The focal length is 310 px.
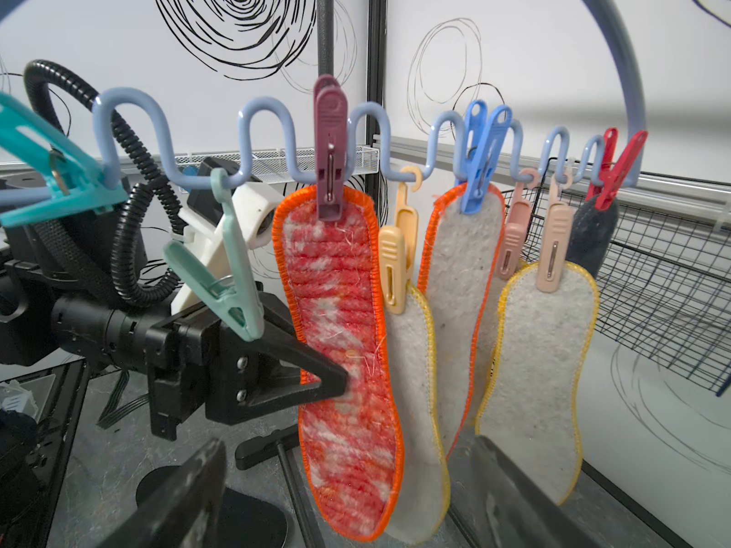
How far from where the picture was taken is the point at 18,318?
18.4cm

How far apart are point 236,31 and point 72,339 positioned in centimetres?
63.3

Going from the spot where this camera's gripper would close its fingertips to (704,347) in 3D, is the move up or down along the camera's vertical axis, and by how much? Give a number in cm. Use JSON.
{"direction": "down", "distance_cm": 3.6}

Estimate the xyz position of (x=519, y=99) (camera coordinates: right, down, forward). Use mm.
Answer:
(250, -267, 516)

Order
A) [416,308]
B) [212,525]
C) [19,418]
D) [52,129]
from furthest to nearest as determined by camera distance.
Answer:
[19,418], [416,308], [52,129], [212,525]

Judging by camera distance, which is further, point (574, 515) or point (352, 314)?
point (574, 515)

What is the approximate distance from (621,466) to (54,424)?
0.94 meters

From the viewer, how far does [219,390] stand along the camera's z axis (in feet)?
0.58

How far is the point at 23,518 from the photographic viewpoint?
384 mm

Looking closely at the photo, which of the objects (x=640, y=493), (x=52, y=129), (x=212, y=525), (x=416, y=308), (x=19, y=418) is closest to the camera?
(x=212, y=525)

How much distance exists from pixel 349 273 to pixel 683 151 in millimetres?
443

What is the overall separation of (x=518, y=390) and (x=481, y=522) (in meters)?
0.13

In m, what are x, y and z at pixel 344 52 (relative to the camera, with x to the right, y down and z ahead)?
(-0.051, -0.486, 0.716)

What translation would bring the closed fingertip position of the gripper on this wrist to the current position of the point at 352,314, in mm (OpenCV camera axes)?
(-3, -28, 88)

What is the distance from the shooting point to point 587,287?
18.7cm

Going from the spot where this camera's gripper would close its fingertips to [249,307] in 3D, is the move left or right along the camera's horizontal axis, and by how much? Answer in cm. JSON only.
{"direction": "left", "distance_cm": 4.8}

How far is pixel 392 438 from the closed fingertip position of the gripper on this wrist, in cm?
11.6

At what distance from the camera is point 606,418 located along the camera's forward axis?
0.51 m

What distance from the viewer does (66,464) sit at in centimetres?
45.5

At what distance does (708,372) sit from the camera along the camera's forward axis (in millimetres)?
410

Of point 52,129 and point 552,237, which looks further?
point 552,237

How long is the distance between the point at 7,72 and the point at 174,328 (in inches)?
25.01

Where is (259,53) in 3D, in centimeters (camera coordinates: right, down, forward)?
(-22.3, -42.9, 62.5)

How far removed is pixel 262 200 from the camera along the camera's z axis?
0.17 metres

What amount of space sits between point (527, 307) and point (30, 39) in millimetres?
772

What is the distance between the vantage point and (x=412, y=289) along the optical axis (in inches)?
6.95

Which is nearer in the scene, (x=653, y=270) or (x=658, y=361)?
(x=653, y=270)
